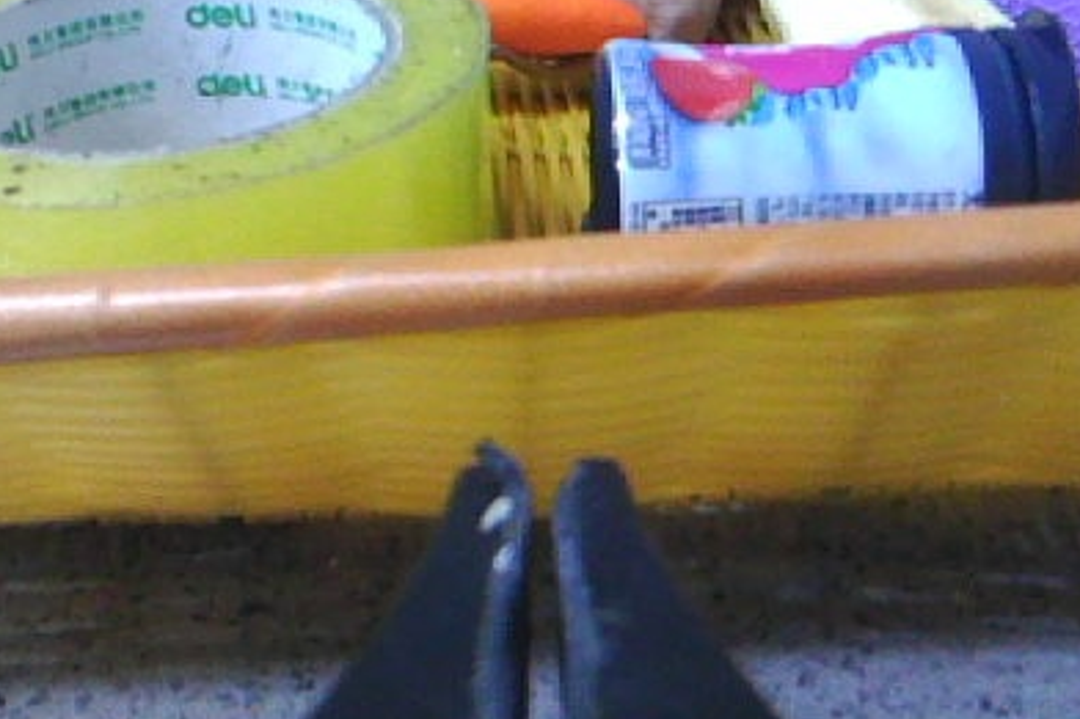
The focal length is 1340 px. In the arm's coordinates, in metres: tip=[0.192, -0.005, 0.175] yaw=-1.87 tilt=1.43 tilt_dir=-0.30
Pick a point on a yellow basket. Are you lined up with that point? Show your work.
Yellow basket: at (464, 359)
Spot straight below the gripper: below the picture
Gap right in the picture ≈ -0.008 m
Gap up in the picture ≈ 0.039 m
Picture right, in the arm's axes = (cos(yaw), sin(yaw)) = (cos(-1.87), sin(-1.87)) = (-0.295, -0.956)
Picture up, in the arm's axes = (-sin(yaw), cos(yaw)) = (0.956, -0.295)
Move = gap right × picture right + gap up × picture up = -0.008 × (-0.295, -0.956) + 0.039 × (0.956, -0.295) = (0.040, -0.004) m
New position = tip + move = (0.192, -0.005) + (0.040, -0.004) = (0.232, -0.009) m
Distance to move = √(0.040² + (-0.004)²) = 0.040 m
Lined up (within 0.02 m)? 0.040 ≥ 0.02, so no
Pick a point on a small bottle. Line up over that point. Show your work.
Small bottle: at (847, 125)
Spot straight below the gripper: below the picture
Gap right in the picture ≈ 0.054 m
Gap up in the picture ≈ 0.111 m
Picture right, in the arm's axes = (cos(yaw), sin(yaw)) = (cos(-1.87), sin(-1.87)) = (-0.295, -0.956)
Picture up, in the arm's axes = (-sin(yaw), cos(yaw)) = (0.956, -0.295)
Move = gap right × picture right + gap up × picture up = 0.054 × (-0.295, -0.956) + 0.111 × (0.956, -0.295) = (0.090, -0.084) m
New position = tip + move = (0.192, -0.005) + (0.090, -0.084) = (0.282, -0.089) m
Distance to move = √(0.090² + (-0.084)²) = 0.123 m
Lined up before moving (within 0.02 m)? 0.123 ≥ 0.02, so no
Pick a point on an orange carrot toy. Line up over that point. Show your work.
Orange carrot toy: at (516, 4)
Spot straight below the gripper: below the picture
Gap right in the picture ≈ 0.000 m
Gap up in the picture ≈ 0.203 m
Picture right, in the arm's axes = (cos(yaw), sin(yaw)) = (cos(-1.87), sin(-1.87)) = (-0.295, -0.956)
Picture up, in the arm's axes = (-sin(yaw), cos(yaw)) = (0.956, -0.295)
Move = gap right × picture right + gap up × picture up = 0.000 × (-0.295, -0.956) + 0.203 × (0.956, -0.295) = (0.194, -0.060) m
New position = tip + move = (0.192, -0.005) + (0.194, -0.060) = (0.386, -0.065) m
Distance to move = √(0.194² + (-0.060)²) = 0.203 m
Lined up before moving (within 0.02 m)? 0.203 ≥ 0.02, so no
